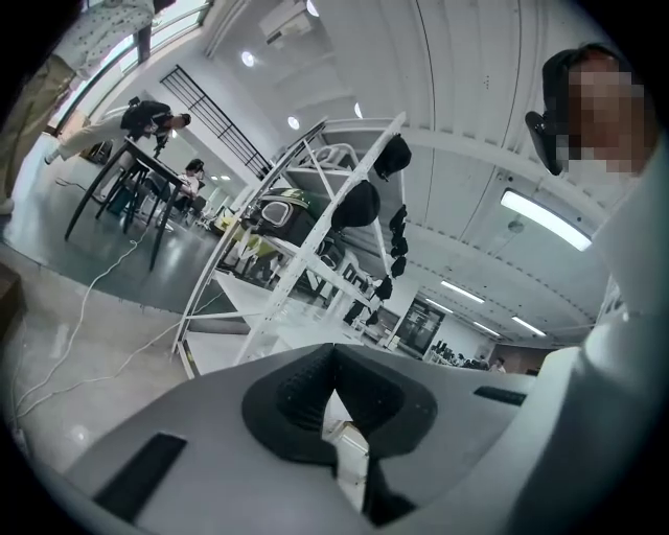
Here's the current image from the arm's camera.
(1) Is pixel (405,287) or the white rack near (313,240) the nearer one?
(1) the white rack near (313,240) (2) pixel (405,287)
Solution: (1)
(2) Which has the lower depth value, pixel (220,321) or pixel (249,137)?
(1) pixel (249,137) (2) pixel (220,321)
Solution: (2)
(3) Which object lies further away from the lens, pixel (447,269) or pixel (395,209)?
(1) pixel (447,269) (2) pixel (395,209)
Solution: (1)
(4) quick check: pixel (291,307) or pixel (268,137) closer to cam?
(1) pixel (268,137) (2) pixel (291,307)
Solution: (2)
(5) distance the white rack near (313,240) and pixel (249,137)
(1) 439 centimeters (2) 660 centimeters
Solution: (2)
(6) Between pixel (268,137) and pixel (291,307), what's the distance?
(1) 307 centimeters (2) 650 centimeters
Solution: (2)
